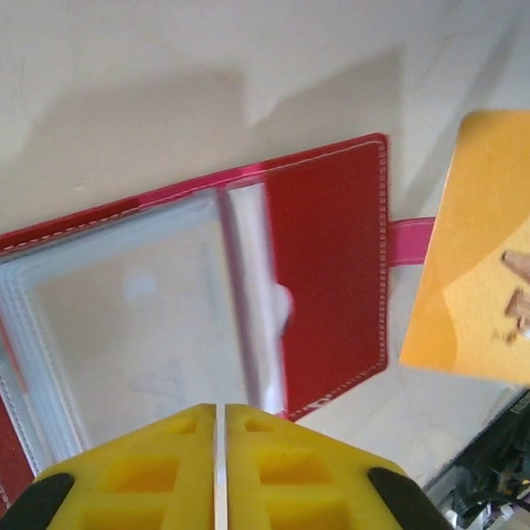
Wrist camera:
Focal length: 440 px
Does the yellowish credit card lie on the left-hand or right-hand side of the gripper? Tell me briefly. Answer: Going by the photo, right.
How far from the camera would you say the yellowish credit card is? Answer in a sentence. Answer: Its depth is about 10.7cm.
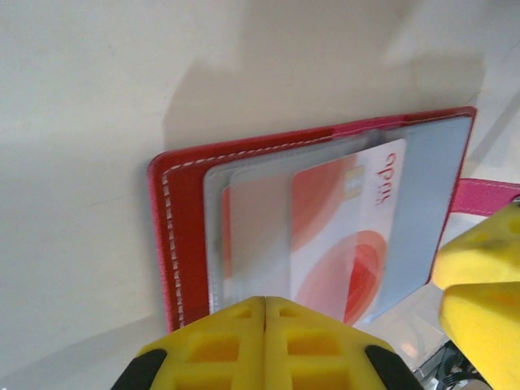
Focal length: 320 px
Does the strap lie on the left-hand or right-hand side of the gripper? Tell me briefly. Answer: Going by the photo, right.
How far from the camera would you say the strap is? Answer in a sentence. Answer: Its depth is about 17.2cm.
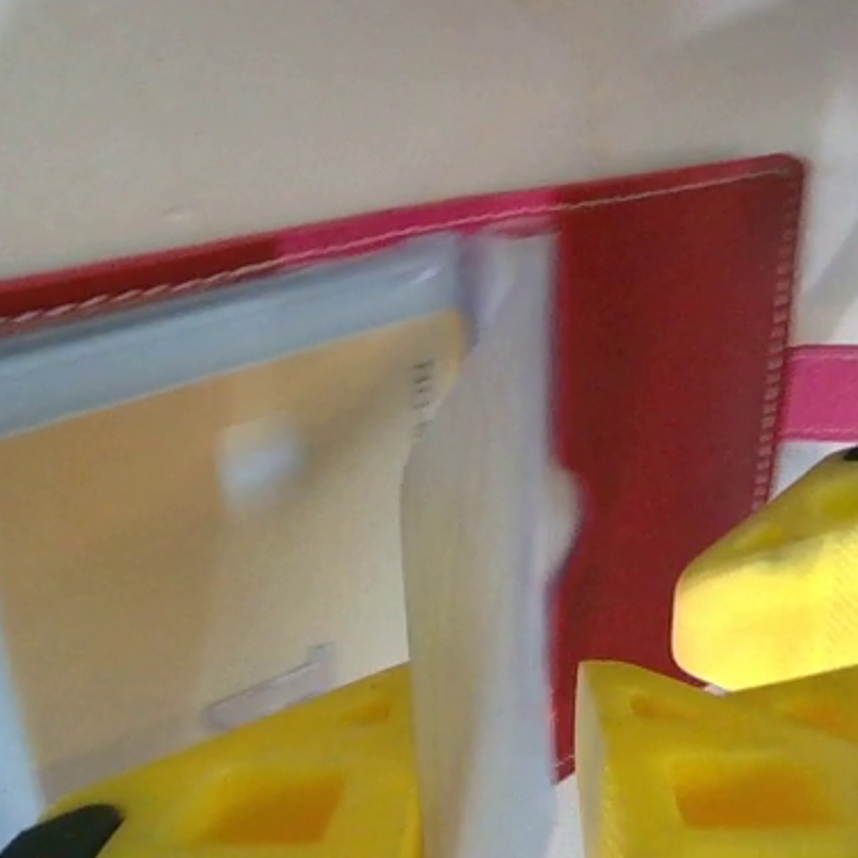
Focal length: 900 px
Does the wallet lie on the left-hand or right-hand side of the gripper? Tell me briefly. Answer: Going by the photo, left.
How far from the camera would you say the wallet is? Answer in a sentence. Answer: Its depth is about 8.5cm.
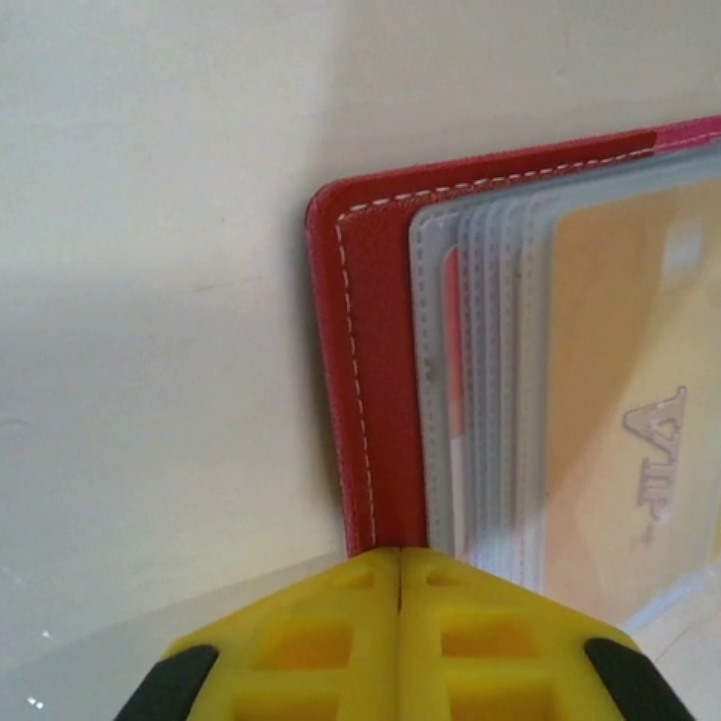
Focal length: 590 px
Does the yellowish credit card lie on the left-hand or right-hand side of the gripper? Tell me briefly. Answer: Going by the photo, right.
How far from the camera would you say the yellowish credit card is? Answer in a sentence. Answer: Its depth is about 9.1cm.
